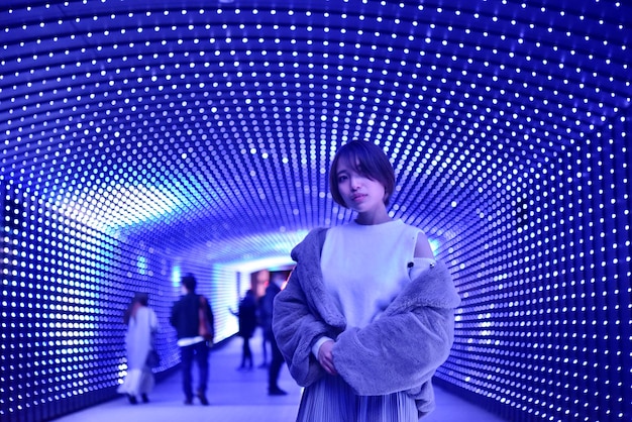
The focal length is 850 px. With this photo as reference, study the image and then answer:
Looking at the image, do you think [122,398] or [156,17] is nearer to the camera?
[156,17]

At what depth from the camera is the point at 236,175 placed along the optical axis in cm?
1841

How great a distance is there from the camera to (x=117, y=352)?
54.9ft

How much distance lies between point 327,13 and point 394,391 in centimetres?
727

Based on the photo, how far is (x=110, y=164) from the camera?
46.5 feet

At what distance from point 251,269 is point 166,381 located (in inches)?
1418

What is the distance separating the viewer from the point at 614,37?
770 centimetres

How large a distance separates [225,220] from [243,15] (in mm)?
15814

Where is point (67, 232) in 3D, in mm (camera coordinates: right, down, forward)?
(-4047, 353, 13859)

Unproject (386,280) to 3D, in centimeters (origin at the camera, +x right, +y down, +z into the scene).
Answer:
(23, 22, 275)

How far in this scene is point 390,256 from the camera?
9.14 ft

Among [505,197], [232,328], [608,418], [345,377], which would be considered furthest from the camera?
[232,328]

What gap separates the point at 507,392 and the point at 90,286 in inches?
296

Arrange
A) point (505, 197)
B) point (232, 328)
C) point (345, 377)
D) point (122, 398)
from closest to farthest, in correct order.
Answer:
point (345, 377), point (505, 197), point (122, 398), point (232, 328)

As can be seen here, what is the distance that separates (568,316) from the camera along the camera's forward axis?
31.7ft

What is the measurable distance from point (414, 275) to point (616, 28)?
225 inches

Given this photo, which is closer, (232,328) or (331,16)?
(331,16)

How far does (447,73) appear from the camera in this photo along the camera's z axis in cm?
1041

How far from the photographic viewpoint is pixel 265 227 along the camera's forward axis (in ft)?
95.5

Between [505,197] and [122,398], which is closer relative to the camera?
[505,197]

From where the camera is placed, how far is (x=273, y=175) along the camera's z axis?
18.8 metres

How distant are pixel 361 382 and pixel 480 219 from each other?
40.0 feet

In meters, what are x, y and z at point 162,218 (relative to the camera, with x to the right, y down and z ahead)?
(-3.66, 0.18, 20.28)
